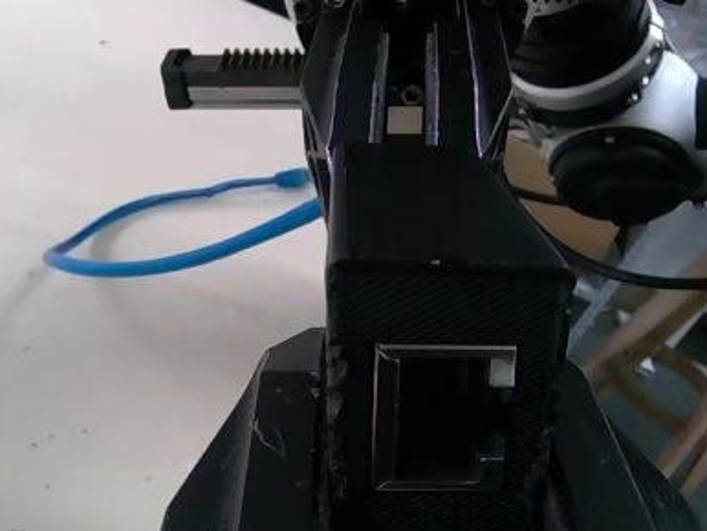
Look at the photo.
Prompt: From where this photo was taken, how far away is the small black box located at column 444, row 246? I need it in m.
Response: approx. 0.068 m

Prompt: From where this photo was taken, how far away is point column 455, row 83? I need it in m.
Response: approx. 0.124 m

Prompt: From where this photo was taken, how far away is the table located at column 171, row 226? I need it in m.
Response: approx. 0.329 m

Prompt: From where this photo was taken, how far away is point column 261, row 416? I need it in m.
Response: approx. 0.075 m

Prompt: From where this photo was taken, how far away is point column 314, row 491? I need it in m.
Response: approx. 0.066 m

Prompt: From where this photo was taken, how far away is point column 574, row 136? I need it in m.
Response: approx. 0.319 m

